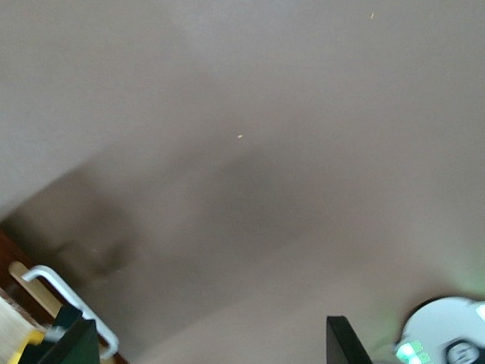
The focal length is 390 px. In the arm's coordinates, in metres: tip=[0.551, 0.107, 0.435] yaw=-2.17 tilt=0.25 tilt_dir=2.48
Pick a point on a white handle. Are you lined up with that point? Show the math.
White handle: pixel (39, 271)
Where the gripper would land: (232, 117)
Error right in the image ≈ -0.255 m
Error up in the image ≈ -0.171 m
Image right, in the arm's axes = (cos(yaw), sin(yaw)) = (cos(-2.17), sin(-2.17)) = (-0.564, -0.826)
Image up, in the arm's axes = (-sin(yaw), cos(yaw)) = (0.826, -0.564)
Move = error right · image right + error up · image up = -0.255 · (-0.564, -0.826) + (-0.171) · (0.826, -0.564) = (0.003, 0.307) m
Goal = tip + move = (0.551, 0.107) + (0.003, 0.307) = (0.554, 0.414) m
Distance to move = √(0.003² + 0.307²) = 0.307 m
Lined up (within 0.02 m)? 0.307 ≥ 0.02, so no
